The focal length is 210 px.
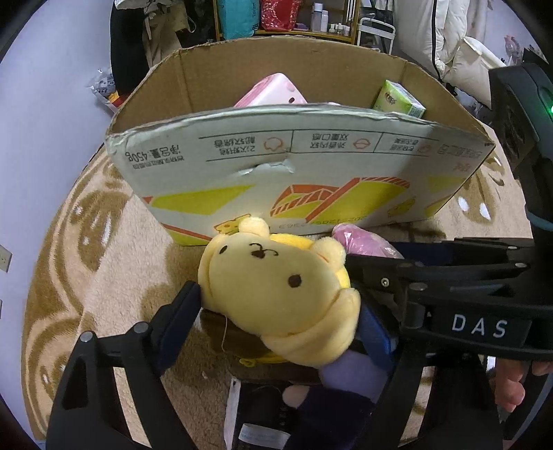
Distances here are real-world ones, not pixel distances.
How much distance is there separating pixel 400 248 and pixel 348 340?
9.0cm

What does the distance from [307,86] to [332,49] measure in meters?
0.050

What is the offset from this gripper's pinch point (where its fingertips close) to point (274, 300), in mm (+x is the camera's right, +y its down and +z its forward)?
(1, -1, -39)

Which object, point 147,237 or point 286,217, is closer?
point 286,217

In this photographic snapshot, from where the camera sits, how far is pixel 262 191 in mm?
108

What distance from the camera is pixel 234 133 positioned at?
0.237ft

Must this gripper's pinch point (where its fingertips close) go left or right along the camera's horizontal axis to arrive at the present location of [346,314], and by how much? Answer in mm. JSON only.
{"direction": "right", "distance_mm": 32}

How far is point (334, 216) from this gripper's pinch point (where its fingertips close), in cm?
6.1

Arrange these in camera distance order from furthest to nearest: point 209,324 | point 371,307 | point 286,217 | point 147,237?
point 147,237, point 286,217, point 209,324, point 371,307

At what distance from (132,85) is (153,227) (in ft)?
3.271

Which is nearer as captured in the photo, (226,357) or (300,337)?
(300,337)

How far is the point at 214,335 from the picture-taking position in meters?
0.103

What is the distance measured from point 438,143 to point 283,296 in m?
0.114

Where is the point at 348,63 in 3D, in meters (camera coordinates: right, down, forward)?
(0.076, -0.164, 0.159)

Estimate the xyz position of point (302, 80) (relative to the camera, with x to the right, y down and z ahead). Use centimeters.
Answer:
(2.9, -14.6, 17.7)

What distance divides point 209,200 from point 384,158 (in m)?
0.094

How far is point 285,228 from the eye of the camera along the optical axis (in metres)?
0.150

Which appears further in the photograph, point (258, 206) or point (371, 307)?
point (258, 206)

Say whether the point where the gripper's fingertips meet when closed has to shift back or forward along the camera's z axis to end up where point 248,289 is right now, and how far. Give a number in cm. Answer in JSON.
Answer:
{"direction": "back", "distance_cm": 3.4}

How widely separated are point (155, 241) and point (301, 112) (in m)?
0.152

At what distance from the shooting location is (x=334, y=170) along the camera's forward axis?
99 millimetres

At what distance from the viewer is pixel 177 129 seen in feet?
0.215

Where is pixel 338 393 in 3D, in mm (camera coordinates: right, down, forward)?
(30, 76, 72)

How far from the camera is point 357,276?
0.370 ft

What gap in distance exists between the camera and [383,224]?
172 millimetres

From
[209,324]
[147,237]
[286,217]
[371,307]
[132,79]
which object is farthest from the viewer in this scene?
[132,79]

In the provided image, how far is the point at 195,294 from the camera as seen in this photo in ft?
0.333
